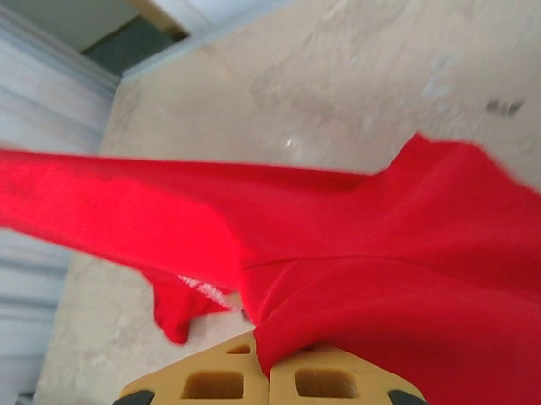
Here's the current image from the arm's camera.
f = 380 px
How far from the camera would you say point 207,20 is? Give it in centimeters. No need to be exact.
83 cm
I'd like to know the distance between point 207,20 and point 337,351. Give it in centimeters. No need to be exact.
88 cm
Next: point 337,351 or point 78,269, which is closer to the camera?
point 337,351
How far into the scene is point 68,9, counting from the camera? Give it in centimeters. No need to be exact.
299 cm
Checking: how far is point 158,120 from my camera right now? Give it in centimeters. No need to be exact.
74 cm
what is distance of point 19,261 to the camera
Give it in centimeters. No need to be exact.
77 cm
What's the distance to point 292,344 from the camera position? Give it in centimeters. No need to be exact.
8 cm
